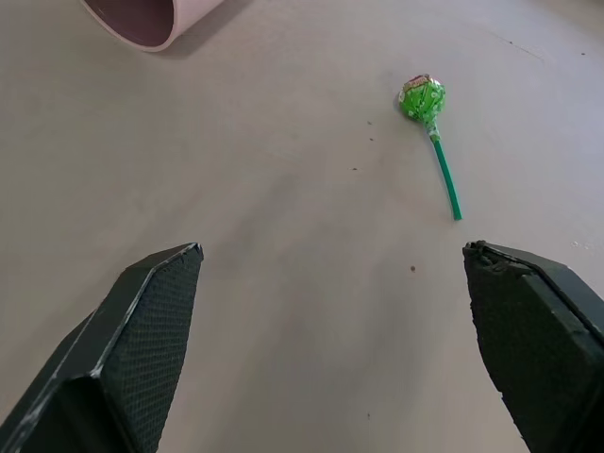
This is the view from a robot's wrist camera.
Q1. Depth reading at point (210, 44) in centimeters?
A1. 21.1 cm

Q2. Depth of the green lollipop at pixel (428, 127) from the viewer in centimeters?
A2. 20.7 cm

Q3. Point (361, 325) is how far from the camera in centimeters?
A3. 14.2 cm

Q4. Which is the closer of the two, point (128, 286) or point (390, 230)?
A4. Point (128, 286)

Q5. How far does the camera sit from point (353, 253) in centimeters?
A5. 16.0 cm

